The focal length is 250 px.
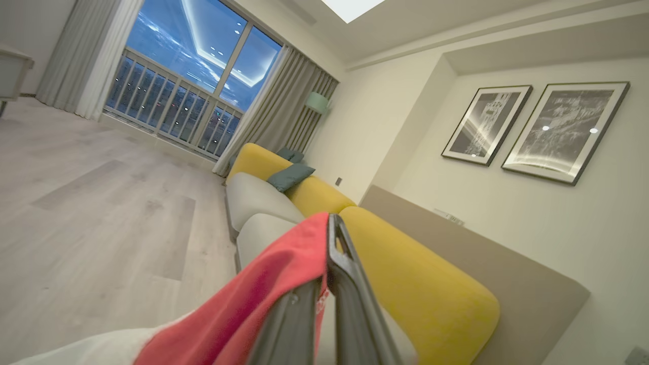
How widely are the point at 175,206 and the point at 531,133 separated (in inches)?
102.92

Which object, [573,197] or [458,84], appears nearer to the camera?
[573,197]

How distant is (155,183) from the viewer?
221.4 centimetres

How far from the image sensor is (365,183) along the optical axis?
242.1 cm

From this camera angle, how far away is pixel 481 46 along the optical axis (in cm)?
189.2

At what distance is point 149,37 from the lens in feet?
10.38

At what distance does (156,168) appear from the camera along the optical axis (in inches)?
102.16

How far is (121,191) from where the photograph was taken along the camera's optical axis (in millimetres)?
1759

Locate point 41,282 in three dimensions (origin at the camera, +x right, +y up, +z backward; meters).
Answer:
(-0.992, -0.350, -0.839)

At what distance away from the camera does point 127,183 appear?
1924 millimetres

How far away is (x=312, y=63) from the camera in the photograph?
385.0 centimetres

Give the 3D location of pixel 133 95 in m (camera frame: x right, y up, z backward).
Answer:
(-2.477, 1.135, -3.221)

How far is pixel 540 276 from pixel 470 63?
1.85 meters

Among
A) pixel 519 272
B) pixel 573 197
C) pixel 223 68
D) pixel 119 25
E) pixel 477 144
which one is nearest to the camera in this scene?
pixel 519 272

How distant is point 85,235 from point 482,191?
231.6 cm

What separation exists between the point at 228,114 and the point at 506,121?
3.47 m

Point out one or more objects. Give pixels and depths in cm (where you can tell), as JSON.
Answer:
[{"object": "yellow sofa", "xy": [416, 274], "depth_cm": 119.6}, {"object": "red clothing", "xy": [263, 294]}]

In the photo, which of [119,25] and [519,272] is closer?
[519,272]
